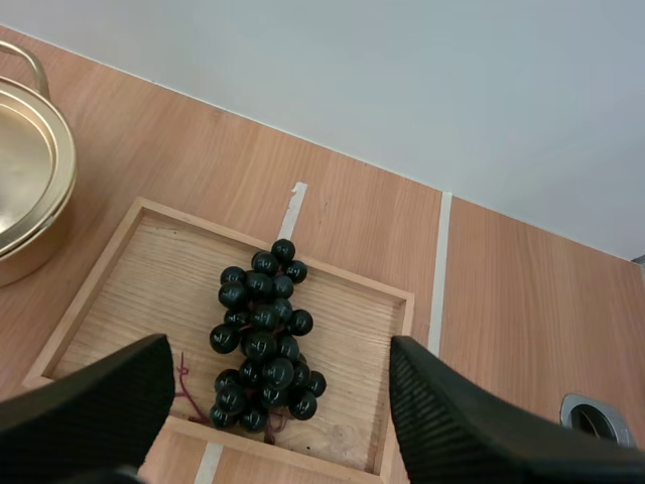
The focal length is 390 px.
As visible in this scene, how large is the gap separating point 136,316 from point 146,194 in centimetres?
11.9

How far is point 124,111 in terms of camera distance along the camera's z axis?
0.396 metres

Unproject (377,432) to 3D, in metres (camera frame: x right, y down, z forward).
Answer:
(0.042, 0.150, 0.314)

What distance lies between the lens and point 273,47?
1.152 ft

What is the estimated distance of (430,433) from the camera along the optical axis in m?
0.081

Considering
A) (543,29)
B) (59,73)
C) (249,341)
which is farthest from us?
(59,73)

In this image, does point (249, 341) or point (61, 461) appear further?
point (249, 341)

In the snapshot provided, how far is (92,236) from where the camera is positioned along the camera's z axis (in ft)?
1.091

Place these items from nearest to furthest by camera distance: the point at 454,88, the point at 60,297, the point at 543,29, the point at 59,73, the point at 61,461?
the point at 61,461 < the point at 543,29 < the point at 60,297 < the point at 454,88 < the point at 59,73

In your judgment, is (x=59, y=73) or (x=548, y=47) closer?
(x=548, y=47)

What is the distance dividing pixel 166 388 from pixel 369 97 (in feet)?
1.088

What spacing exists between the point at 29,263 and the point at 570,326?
511 mm

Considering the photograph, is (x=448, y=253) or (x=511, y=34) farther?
(x=448, y=253)

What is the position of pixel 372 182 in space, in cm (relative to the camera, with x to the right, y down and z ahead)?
(5.3, -7.2, 43.8)

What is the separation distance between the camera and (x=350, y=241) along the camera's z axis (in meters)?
0.396

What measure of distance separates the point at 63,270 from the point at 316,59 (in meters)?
0.281

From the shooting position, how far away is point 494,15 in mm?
285

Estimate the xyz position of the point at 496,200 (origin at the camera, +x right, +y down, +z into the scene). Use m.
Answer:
(0.198, -0.053, 0.451)

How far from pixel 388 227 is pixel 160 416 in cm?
33.5

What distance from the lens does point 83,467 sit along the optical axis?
75mm

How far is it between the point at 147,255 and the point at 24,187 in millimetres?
98

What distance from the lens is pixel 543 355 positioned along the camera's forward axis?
39.5cm

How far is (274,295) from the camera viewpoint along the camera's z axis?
301mm
